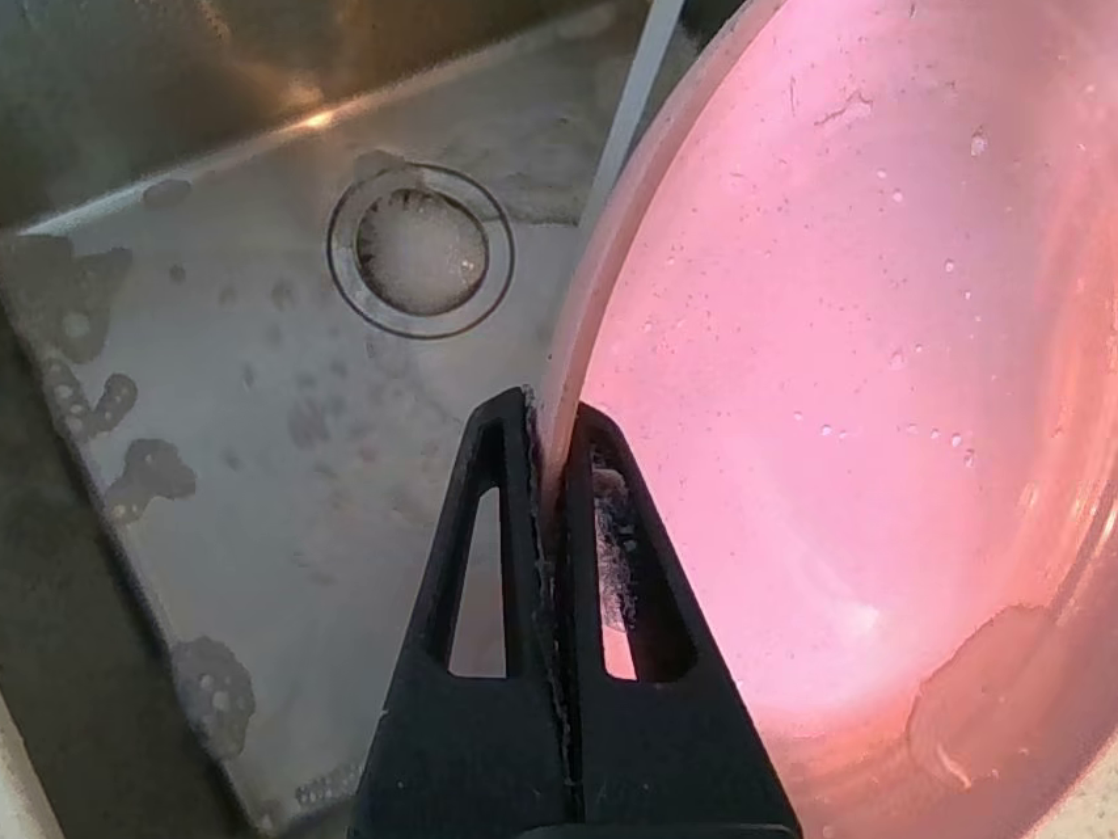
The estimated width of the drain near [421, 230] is 11.7 cm.
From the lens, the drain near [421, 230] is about 54.3 cm away.
